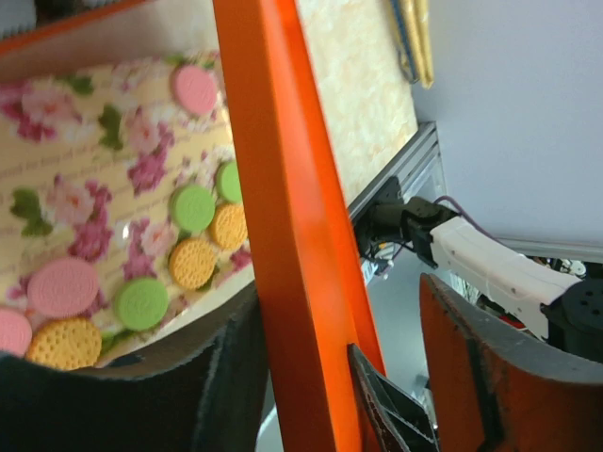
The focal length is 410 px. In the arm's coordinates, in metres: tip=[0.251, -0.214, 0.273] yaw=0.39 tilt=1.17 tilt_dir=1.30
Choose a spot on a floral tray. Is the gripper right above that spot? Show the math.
Floral tray: at (73, 148)
Going straight down, the gripper lands at: (58, 240)
Offset right in the image: about 0.011 m
Offset up in the image: about 0.068 m
Image right, in the arm's axes = (cos(yaw), sin(yaw)) = (cos(0.39), sin(0.39)) = (0.925, 0.380)
Image up, in the arm's axes = (-sin(yaw), cos(yaw)) = (-0.380, 0.925)
Move = offset right * image right + offset up * image up = 0.011 * (0.925, 0.380) + 0.068 * (-0.380, 0.925) = (-0.016, 0.067) m
New position = tip + move = (0.251, -0.214) + (-0.016, 0.067) = (0.235, -0.147) m
Distance to move = sqrt((-0.016)^2 + 0.067^2) = 0.069 m
Lined up (within 0.02 m)? 0.069 >= 0.02, so no
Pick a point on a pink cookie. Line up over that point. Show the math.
Pink cookie: at (65, 284)
Going straight down, the gripper lands at: (58, 240)
Offset right in the image: about 0.002 m
Offset up in the image: about -0.032 m
Image right, in the arm's axes = (cos(yaw), sin(yaw)) = (cos(0.39), sin(0.39)) = (0.925, 0.380)
Image up, in the arm's axes = (-sin(yaw), cos(yaw)) = (-0.380, 0.925)
Move = offset right * image right + offset up * image up = 0.002 * (0.925, 0.380) + (-0.032) * (-0.380, 0.925) = (0.014, -0.029) m
New position = tip + move = (0.251, -0.214) + (0.014, -0.029) = (0.265, -0.243) m
Distance to move = sqrt(0.014^2 + (-0.029)^2) = 0.032 m
Lined up to begin with (within 0.02 m)? 0.032 >= 0.02, so no
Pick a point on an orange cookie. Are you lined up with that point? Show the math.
Orange cookie: at (67, 341)
Going straight down, the gripper lands at: (58, 240)
Offset right in the image: about 0.001 m
Offset up in the image: about -0.074 m
Image right, in the arm's axes = (cos(yaw), sin(yaw)) = (cos(0.39), sin(0.39)) = (0.925, 0.380)
Image up, in the arm's axes = (-sin(yaw), cos(yaw)) = (-0.380, 0.925)
Move = offset right * image right + offset up * image up = 0.001 * (0.925, 0.380) + (-0.074) * (-0.380, 0.925) = (0.029, -0.068) m
New position = tip + move = (0.251, -0.214) + (0.029, -0.068) = (0.280, -0.282) m
Distance to move = sqrt(0.029^2 + (-0.068)^2) = 0.074 m
Lined up (within 0.02 m)? 0.074 >= 0.02, so no
